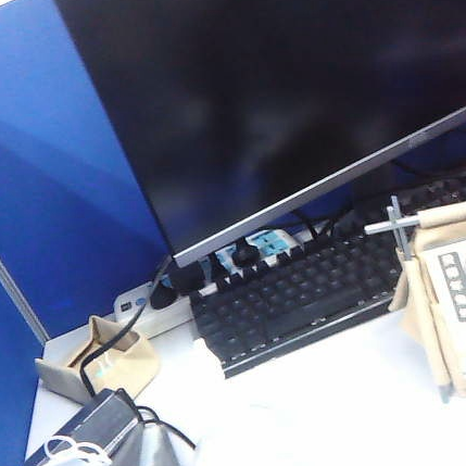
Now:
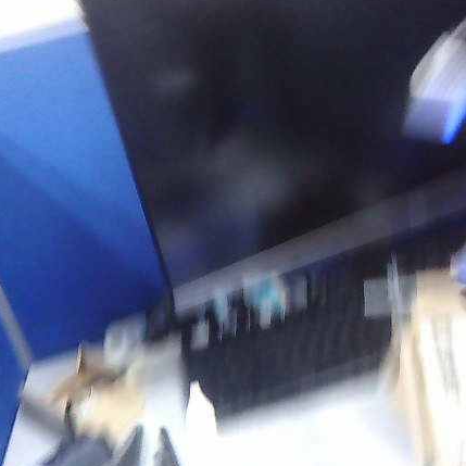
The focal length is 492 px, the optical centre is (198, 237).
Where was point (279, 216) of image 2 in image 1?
[277, 166]
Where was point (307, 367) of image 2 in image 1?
[319, 316]
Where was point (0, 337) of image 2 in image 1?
[10, 316]
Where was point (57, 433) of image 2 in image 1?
[76, 405]
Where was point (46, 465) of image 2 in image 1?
[67, 437]
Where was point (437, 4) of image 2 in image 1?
out of view
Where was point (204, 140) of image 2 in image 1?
[190, 93]
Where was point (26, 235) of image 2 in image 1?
[22, 212]
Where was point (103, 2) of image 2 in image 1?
out of view
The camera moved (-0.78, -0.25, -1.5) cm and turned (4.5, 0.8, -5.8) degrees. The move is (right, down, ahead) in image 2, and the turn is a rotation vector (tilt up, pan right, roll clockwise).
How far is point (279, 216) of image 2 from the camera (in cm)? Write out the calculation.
Same point in image 1: (277, 166)
Lens distortion: small
Corrected for the turn = (277, 166) rotated by (-4.5, -0.8, 5.8) degrees = (274, 213)
Disparity in x = 274 - 279 = -5 px, too small to triangulate
Depth by eye ≈ 53.4 cm
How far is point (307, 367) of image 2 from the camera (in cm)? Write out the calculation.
Same point in image 1: (319, 316)
Lens distortion: small
Corrected for the turn = (319, 316) rotated by (-4.5, -0.8, 5.8) degrees = (303, 368)
Disparity in x = 303 - 307 = -4 px, too small to triangulate
Depth by eye ≈ 55.5 cm
